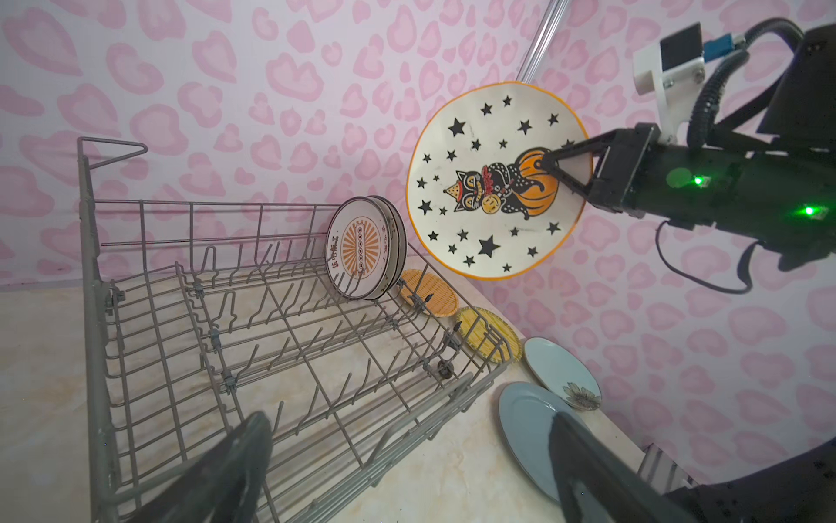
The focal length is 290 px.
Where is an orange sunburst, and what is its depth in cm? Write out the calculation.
Position in the image: (361, 236)
Edge pixels: (360, 217), (360, 278)
Apparent size = 278 - 217 = 61 px
True size ~ 12.0 cm
Distance = focal length * true size / apparent size = 290 * 12.0 / 61 = 57.0 cm
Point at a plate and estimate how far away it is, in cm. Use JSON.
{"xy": [494, 213], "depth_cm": 36.3}
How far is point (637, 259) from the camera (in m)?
0.679
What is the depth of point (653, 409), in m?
0.667
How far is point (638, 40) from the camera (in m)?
0.651
